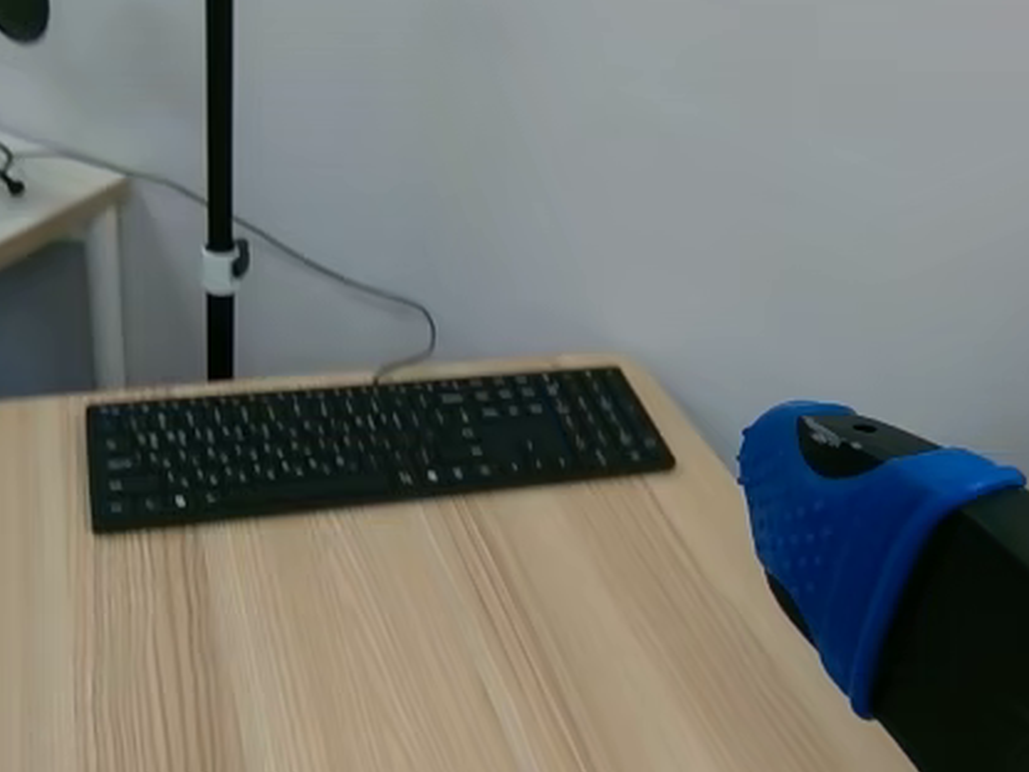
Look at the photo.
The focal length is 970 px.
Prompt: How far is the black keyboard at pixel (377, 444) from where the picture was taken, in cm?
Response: 68 cm

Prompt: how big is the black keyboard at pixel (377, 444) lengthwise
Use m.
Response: 0.41 m

